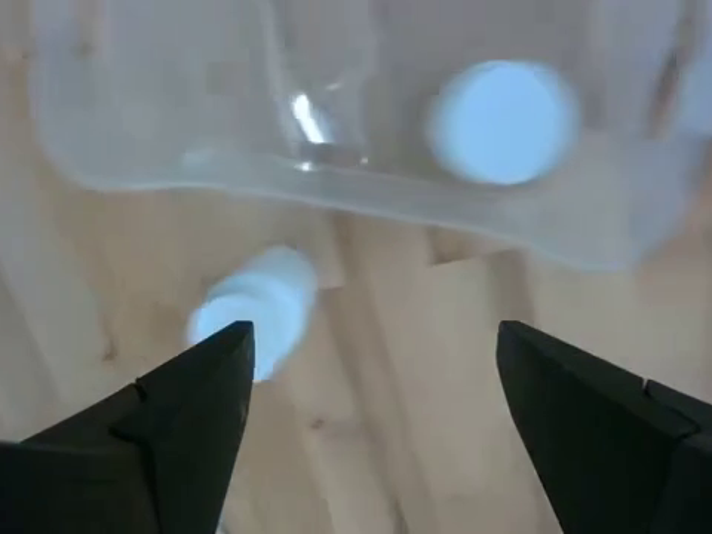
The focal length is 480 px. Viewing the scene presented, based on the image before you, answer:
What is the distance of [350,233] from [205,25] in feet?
0.380

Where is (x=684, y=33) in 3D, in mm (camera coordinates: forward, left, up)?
(212, -142, 101)

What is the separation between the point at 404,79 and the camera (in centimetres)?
21.8

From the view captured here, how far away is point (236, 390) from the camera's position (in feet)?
0.291

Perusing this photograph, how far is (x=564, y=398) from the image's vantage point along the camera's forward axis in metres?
0.083

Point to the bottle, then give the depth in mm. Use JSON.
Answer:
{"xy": [258, 309], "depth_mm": 182}

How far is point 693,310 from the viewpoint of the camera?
246mm

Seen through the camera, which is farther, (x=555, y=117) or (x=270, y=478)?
(x=270, y=478)

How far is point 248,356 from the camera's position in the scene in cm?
9.7

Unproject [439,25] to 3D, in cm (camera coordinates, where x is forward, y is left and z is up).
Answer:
(21.1, -3.6, 10.5)

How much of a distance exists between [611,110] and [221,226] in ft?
0.620

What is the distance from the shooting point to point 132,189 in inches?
9.39

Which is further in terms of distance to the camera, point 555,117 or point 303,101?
point 303,101

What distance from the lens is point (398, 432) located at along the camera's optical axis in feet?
0.910

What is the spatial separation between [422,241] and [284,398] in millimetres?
124

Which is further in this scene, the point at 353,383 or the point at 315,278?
the point at 353,383

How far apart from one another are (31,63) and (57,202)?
0.067 m

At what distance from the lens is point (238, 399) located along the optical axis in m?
0.090
